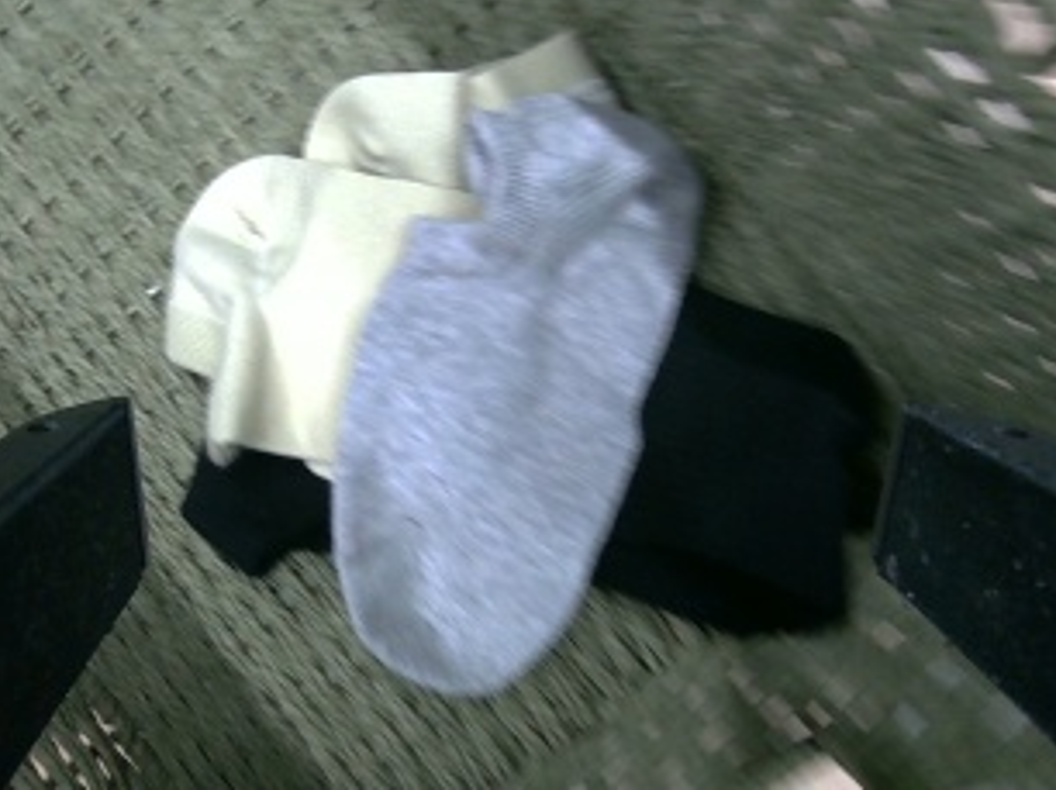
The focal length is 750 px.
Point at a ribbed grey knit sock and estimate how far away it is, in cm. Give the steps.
Location: (515, 332)
Edges: (420, 681), (580, 106)
Apparent size = sqrt((580 - 420)^2 + (681 - 106)^2) = 597 px
True size ≈ 14.7 cm
Depth = focal length * true size / apparent size = 750 * 14.7 / 597 = 18.5 cm
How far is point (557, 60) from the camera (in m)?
0.203
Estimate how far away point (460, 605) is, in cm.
19.5
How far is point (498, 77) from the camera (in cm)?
20.5
